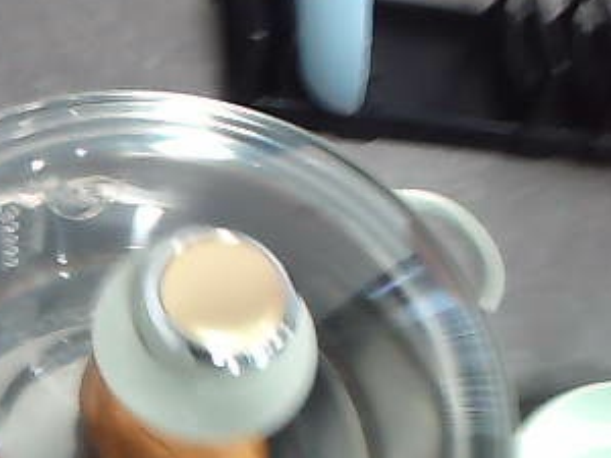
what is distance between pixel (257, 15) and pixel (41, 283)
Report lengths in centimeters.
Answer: A string stretched from pixel (257, 15) to pixel (41, 283) would measure 20 centimeters.
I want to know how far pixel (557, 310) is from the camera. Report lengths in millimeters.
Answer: Looking through the camera, pixel (557, 310) is about 557 millimeters away.
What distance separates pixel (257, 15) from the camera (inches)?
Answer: Seen from the camera, pixel (257, 15) lies at a depth of 20 inches.
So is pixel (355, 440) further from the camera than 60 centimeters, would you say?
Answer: Nope.
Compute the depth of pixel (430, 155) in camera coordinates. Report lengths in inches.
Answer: The depth of pixel (430, 155) is 24 inches.
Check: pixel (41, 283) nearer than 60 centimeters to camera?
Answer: Yep.
